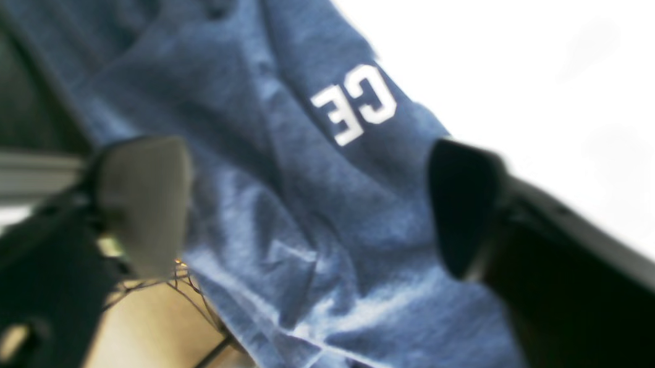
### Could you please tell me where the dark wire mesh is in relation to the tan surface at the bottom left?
Next to the tan surface

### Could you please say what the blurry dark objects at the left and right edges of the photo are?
The gripper's fingers

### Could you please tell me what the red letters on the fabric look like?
The letters on the fabric are white, not red.

### Find the depth of pixel (629, 76).
18.9 centimeters

